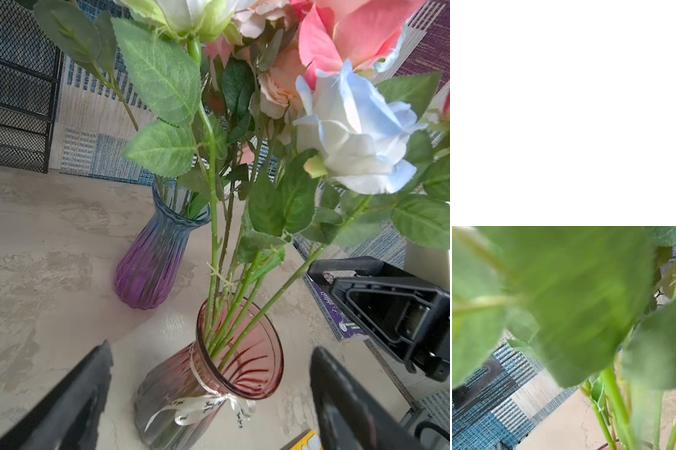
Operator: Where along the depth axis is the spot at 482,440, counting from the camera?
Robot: approximately 0.698 meters
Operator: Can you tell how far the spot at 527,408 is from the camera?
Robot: approximately 0.733 meters
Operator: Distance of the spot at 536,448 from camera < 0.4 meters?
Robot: no
